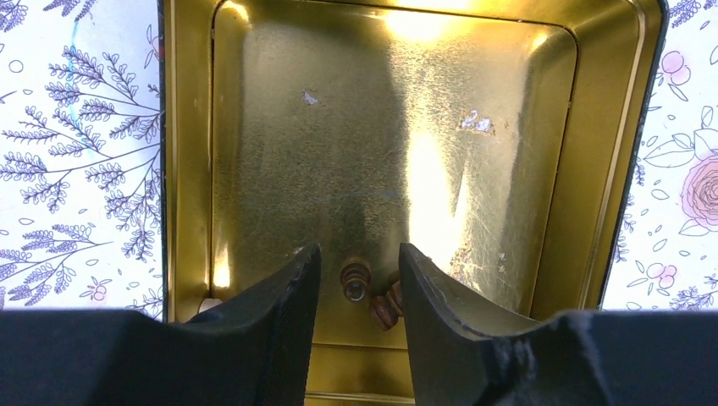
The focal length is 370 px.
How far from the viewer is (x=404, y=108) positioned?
6.83 inches

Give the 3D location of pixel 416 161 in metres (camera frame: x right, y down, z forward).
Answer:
(0.026, -0.022, 0.178)

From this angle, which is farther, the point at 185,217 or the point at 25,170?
the point at 25,170

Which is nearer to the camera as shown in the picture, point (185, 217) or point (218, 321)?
point (218, 321)

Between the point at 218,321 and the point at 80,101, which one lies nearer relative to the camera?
the point at 218,321

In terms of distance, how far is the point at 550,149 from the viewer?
0.585 feet

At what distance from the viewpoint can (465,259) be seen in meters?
0.19

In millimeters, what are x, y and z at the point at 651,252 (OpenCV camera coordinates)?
(155, 24, 194)

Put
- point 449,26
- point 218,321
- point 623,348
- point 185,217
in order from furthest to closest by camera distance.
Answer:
point 449,26 → point 185,217 → point 218,321 → point 623,348

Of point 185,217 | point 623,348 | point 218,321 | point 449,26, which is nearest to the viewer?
point 623,348

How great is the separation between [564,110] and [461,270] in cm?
9.3

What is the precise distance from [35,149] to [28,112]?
0.058 ft

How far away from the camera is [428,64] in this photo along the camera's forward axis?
0.17m

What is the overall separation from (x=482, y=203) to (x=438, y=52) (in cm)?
7.5

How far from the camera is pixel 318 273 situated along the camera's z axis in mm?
137

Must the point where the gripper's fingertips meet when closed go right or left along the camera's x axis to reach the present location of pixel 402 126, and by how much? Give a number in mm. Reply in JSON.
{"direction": "right", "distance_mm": 20}

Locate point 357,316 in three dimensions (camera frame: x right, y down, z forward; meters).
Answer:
(-0.002, 0.058, 0.192)

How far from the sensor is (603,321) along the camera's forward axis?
3.3 centimetres

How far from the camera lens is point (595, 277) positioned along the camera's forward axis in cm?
14.5

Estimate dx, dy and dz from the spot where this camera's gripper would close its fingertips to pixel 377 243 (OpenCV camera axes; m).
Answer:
(0.008, 0.000, 0.036)

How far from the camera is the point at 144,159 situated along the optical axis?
17.9 cm

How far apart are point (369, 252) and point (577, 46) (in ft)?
0.45

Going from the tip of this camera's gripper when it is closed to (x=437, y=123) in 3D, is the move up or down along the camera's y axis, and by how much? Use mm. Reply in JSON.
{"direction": "up", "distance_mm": 58}

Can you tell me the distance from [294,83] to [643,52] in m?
0.14

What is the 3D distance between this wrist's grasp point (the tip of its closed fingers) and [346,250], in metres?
0.04

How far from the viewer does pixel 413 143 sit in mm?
177

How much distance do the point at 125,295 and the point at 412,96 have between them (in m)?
0.18
